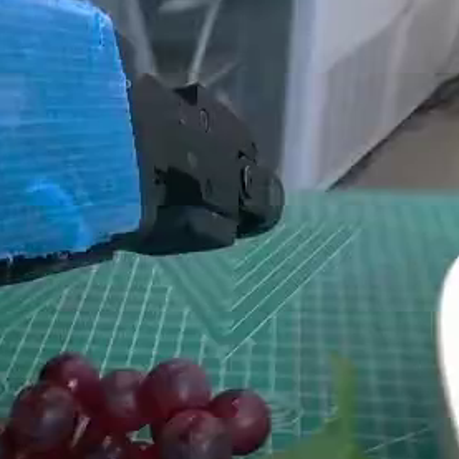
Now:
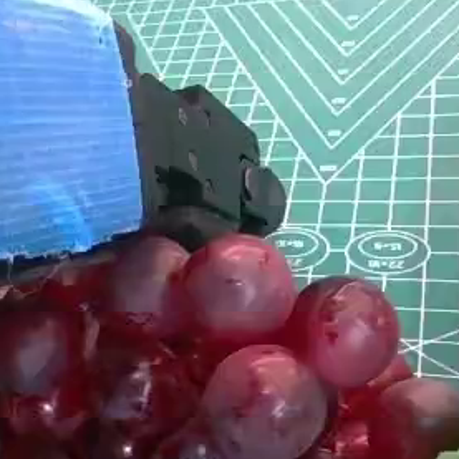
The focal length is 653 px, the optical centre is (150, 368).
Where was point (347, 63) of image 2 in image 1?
[238, 271]
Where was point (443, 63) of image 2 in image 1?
[303, 279]
